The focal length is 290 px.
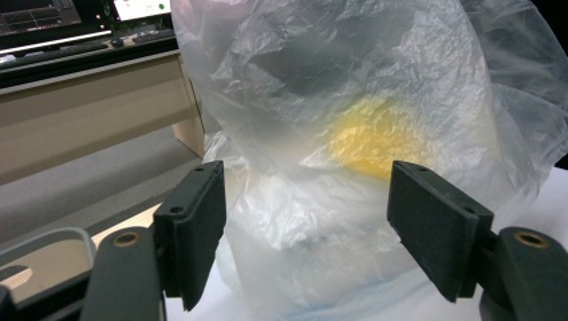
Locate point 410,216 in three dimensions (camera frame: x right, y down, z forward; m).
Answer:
(0.038, 0.017, 0.086)

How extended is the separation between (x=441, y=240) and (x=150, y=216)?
0.421m

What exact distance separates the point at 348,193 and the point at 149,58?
1.359m

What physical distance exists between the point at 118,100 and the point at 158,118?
211 millimetres

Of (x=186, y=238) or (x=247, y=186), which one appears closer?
(x=186, y=238)

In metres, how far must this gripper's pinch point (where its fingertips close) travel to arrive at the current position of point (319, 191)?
0.071

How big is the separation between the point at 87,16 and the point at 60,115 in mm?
564

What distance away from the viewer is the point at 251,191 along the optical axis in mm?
196

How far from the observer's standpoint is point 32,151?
1245mm

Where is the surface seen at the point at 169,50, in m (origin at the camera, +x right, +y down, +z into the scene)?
(-0.531, -0.517, 1.356)

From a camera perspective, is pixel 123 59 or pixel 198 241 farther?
pixel 123 59

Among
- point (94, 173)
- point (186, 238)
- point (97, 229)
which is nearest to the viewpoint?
point (186, 238)

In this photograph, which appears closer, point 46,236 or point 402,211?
point 402,211

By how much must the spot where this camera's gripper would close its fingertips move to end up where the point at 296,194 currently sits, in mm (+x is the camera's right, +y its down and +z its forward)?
(-2, 15, 73)

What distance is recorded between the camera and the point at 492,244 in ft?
0.210

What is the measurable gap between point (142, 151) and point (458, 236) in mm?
2293

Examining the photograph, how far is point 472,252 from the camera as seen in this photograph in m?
0.065

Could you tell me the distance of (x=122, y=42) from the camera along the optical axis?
1.402 metres

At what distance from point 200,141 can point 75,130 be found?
2.119 ft

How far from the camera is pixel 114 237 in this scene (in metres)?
0.069

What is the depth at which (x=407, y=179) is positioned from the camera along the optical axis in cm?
8.7

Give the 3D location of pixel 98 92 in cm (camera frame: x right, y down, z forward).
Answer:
(-83.5, -30.5, 130.7)

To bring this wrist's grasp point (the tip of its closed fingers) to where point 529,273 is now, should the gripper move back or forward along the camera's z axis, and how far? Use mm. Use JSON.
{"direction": "back", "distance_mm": 61}

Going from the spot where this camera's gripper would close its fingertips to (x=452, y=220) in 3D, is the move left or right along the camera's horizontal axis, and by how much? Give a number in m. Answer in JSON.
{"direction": "right", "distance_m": 0.029}

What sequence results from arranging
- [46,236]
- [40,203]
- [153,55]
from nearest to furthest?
1. [46,236]
2. [153,55]
3. [40,203]

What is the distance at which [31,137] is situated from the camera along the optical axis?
4.012 feet

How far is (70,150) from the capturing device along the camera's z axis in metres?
1.333
